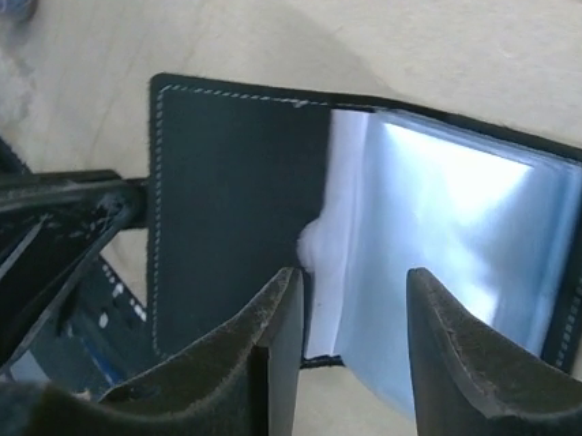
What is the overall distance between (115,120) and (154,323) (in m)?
0.146

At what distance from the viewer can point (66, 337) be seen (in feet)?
1.325

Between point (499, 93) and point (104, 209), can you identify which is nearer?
point (499, 93)

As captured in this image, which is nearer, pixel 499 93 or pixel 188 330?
pixel 499 93

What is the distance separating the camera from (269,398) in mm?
86

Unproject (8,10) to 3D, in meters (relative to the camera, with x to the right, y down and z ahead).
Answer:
(-0.160, -0.119, 0.357)

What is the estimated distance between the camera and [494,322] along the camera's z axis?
0.174 meters

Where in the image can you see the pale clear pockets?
[453, 222]

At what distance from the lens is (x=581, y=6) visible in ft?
0.487

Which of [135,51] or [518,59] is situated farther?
[135,51]

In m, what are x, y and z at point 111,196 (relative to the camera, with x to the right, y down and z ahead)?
(-0.065, -0.008, 0.225)

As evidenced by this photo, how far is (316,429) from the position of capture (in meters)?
0.258

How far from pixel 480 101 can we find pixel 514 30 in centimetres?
2.3

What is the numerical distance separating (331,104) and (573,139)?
77 mm

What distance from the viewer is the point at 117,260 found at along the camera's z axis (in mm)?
352

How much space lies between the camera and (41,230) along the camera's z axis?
0.702 feet

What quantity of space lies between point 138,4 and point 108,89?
5.3 cm

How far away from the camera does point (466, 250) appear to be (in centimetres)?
17.6
